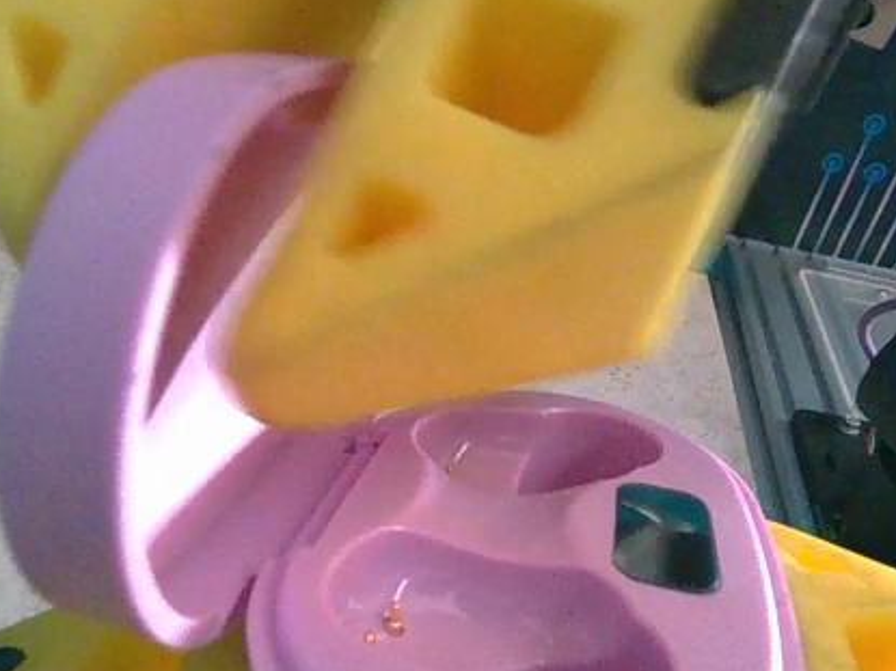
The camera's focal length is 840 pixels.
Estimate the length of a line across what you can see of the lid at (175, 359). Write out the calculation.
True span ≈ 3.9 cm
Edges: (158, 74), (192, 645)
Apparent span = √((192 − 158)² + (645 − 74)²) = 572 px
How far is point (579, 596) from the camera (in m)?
0.064
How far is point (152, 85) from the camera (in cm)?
5.3
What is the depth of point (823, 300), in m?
0.664
